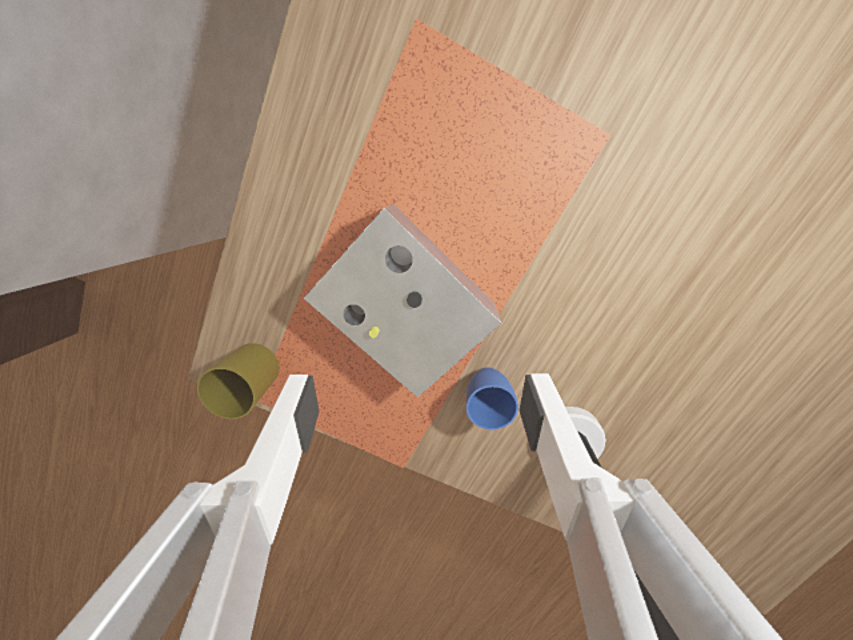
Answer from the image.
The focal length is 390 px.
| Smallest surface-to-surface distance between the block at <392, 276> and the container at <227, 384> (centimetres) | 12 cm |
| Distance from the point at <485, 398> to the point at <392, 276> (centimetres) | 21 cm |
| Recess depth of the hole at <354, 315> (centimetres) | 4 cm |
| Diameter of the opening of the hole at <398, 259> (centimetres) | 3 cm |
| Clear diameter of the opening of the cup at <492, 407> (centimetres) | 5 cm |
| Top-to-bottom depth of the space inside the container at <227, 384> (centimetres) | 7 cm |
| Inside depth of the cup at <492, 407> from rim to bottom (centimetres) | 6 cm |
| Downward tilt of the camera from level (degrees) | 70 degrees |
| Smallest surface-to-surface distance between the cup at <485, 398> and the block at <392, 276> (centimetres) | 4 cm |
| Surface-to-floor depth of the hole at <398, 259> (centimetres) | 4 cm |
